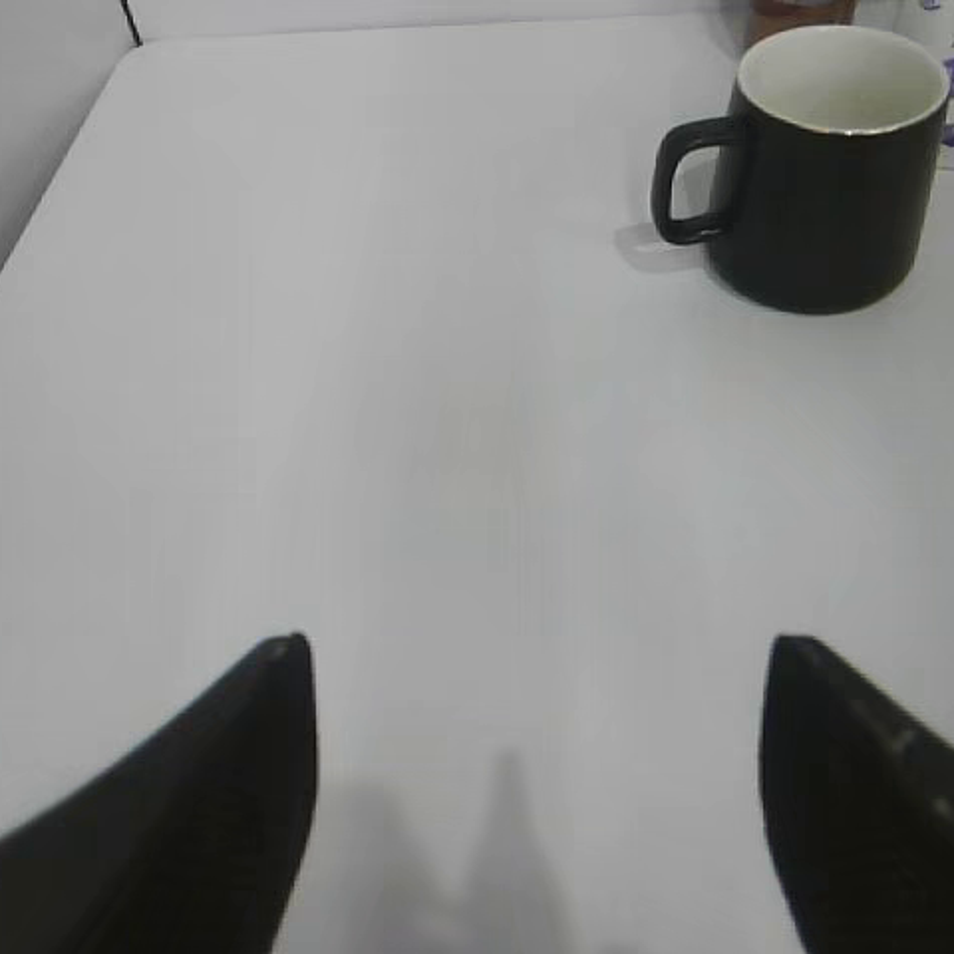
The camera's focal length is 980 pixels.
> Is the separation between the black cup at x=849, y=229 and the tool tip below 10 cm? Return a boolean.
false
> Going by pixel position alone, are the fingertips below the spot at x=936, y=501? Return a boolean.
true
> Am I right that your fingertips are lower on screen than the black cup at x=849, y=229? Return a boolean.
true
